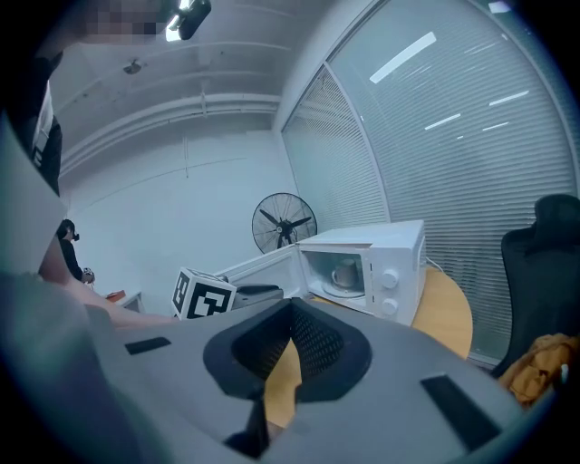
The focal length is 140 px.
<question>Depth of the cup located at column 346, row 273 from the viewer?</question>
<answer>The estimated depth of the cup located at column 346, row 273 from the camera is 48.1 centimeters.</answer>
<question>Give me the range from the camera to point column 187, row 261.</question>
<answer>Looking through the camera, point column 187, row 261 is about 143.3 centimeters away.</answer>
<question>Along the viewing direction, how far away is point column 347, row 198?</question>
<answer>The distance between the lens and point column 347, row 198 is 107.4 centimeters.</answer>
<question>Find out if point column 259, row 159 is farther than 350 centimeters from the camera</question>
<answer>no</answer>
